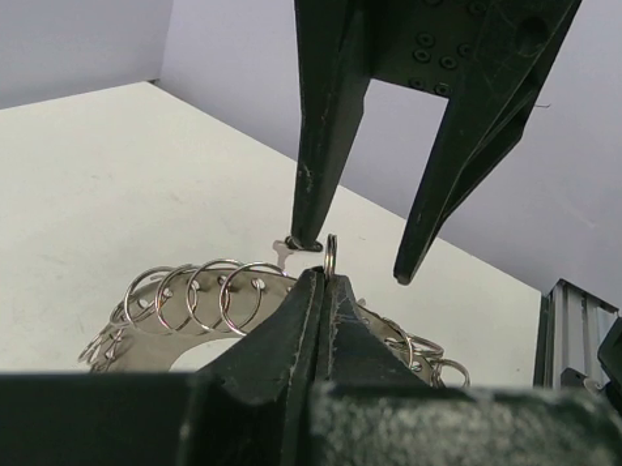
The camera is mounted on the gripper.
Would you say the point at (x=1, y=67) sits under 40 centimeters away from the camera? True or false? False.
Depth estimate for the point at (x=609, y=340), please. Use a full sentence. The camera sees the point at (x=609, y=340) at a depth of 44.8 centimeters.
What's the depth to the point at (x=33, y=265)? Use a full sentence. The photo places the point at (x=33, y=265) at a depth of 46.1 centimeters.
What depth does the camera see the point at (x=357, y=76) at? Use a full sentence. The estimated depth of the point at (x=357, y=76) from the camera is 16.2 centimeters.
Which one is more distant from the lens: the point at (x=407, y=319) or the point at (x=254, y=157)? Use a full sentence. Between the point at (x=407, y=319) and the point at (x=254, y=157), the one lying at greater depth is the point at (x=254, y=157).
